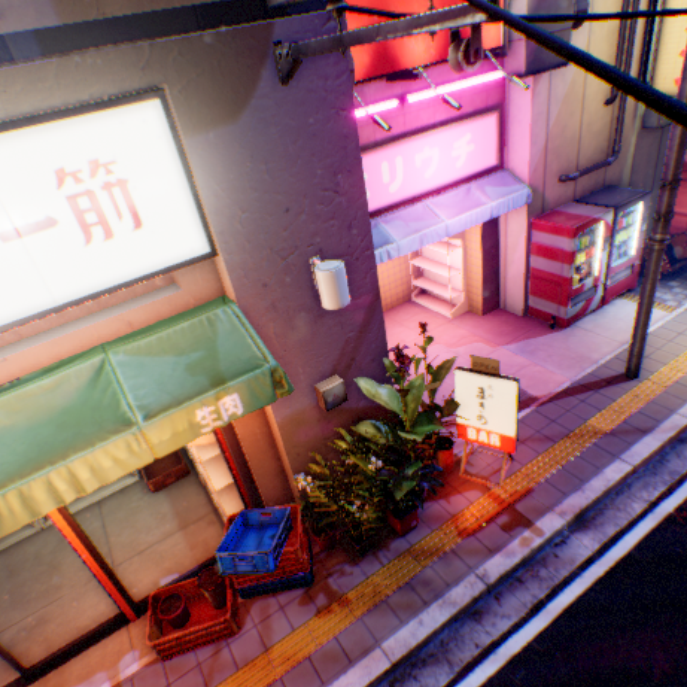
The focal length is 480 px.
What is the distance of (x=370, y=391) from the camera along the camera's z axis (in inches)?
225

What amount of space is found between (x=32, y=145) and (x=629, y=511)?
741 centimetres

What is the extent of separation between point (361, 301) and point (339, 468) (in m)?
2.12

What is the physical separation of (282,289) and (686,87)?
536cm

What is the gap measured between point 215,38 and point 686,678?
278 inches

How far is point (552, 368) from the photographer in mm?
8529

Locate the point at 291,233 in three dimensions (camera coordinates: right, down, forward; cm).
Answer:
(-50, -104, 458)

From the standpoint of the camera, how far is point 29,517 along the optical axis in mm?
3473

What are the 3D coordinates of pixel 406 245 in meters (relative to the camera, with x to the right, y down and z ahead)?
(0.98, -1.54, 7.60)

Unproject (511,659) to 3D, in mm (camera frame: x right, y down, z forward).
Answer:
(1763, 3319, 4913)

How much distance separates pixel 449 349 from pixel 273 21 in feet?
22.5

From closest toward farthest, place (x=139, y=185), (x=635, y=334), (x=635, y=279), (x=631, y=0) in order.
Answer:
1. (x=139, y=185)
2. (x=635, y=334)
3. (x=631, y=0)
4. (x=635, y=279)

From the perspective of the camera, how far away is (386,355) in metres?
5.86

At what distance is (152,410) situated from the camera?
3.84 m

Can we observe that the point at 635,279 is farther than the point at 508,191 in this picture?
Yes

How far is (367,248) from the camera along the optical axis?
5114 mm

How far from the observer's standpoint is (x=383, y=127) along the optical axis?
5.76 metres

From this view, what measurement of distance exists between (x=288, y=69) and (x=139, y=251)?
1895 mm

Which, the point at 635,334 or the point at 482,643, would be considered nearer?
the point at 482,643

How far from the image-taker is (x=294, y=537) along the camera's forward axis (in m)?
5.75

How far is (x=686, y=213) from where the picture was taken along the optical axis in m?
10.8

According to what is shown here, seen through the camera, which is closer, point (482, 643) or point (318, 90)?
point (318, 90)

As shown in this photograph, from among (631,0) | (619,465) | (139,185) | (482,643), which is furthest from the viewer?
(631,0)
